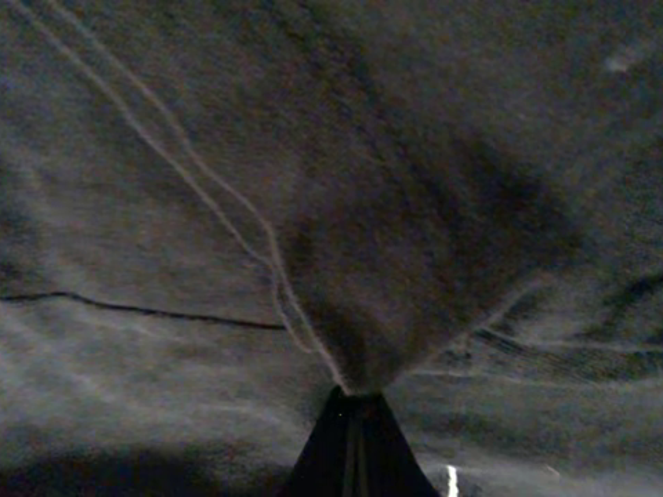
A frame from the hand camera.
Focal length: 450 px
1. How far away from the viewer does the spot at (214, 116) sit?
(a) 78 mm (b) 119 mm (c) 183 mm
a
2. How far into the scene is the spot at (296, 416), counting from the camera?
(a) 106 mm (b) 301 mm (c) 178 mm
a
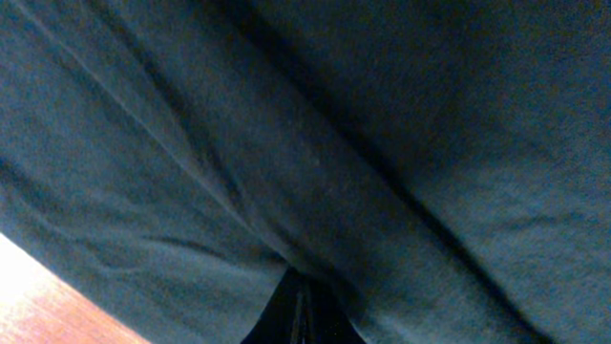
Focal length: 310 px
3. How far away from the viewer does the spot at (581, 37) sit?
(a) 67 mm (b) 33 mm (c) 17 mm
a
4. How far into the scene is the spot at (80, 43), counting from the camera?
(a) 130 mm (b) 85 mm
b
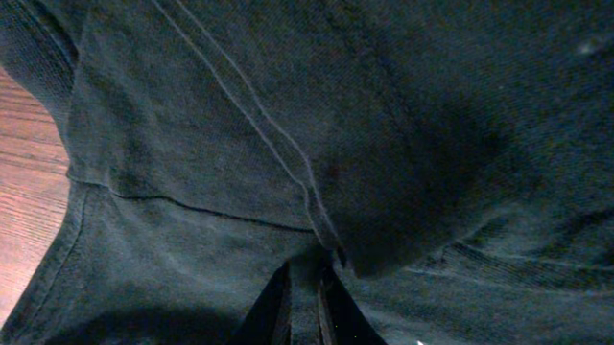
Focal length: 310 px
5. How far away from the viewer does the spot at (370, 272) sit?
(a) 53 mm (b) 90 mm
b
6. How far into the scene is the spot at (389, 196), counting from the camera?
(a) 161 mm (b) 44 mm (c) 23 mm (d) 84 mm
d
